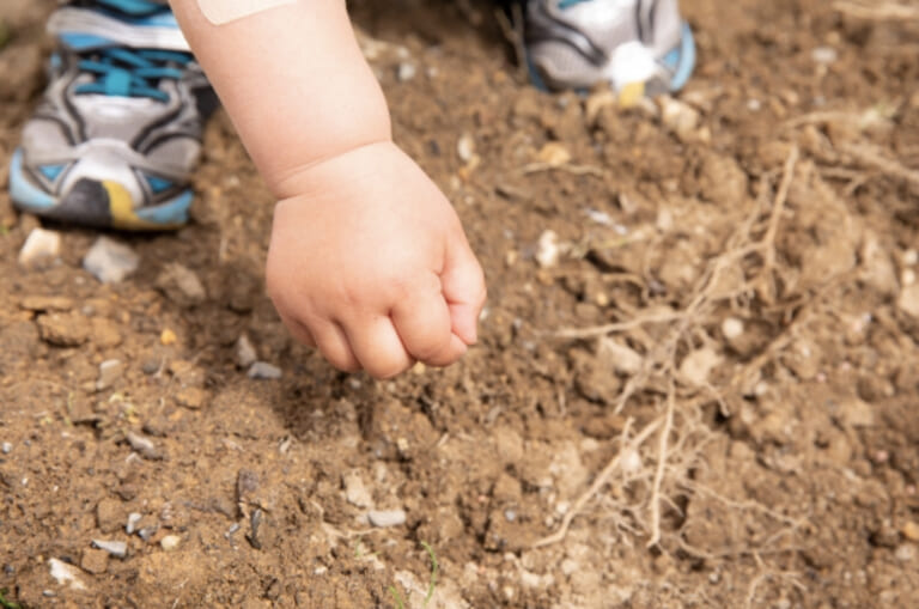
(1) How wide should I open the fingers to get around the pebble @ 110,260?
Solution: 0.022 metres
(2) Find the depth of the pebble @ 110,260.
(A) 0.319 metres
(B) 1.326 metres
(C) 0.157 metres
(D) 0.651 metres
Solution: D
